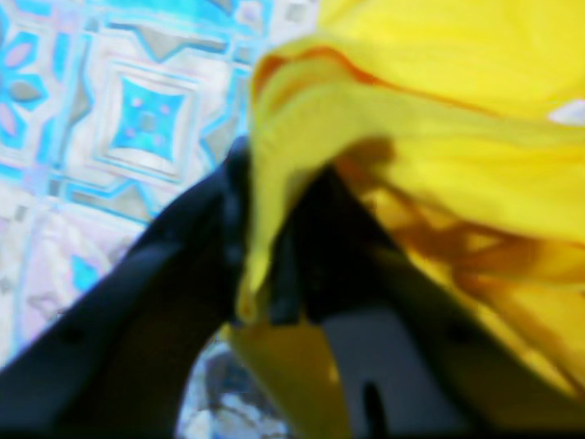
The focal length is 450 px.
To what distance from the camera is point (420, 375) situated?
0.064 metres

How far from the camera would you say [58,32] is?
7.64 inches

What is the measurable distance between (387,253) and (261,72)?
11.3 cm

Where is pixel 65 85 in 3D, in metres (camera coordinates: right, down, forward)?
(-0.102, -0.060, 0.194)

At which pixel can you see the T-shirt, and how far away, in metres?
(547, 58), 0.144 metres

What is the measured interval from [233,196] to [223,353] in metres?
0.108

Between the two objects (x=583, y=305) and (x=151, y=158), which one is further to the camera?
(x=151, y=158)

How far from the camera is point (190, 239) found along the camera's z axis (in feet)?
0.279

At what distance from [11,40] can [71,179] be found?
0.074 metres

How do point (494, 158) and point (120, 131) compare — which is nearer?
point (494, 158)

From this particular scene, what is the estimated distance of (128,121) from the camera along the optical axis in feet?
0.615

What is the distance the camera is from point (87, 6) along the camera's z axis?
191mm

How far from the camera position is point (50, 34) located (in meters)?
0.195

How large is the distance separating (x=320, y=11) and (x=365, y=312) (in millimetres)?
128

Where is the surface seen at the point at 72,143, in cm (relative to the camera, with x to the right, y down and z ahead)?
(-9.8, -3.4, 19.4)

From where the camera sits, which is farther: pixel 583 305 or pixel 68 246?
pixel 68 246

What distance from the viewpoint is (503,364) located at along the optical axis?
6.4cm

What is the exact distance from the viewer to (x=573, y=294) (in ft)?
0.460
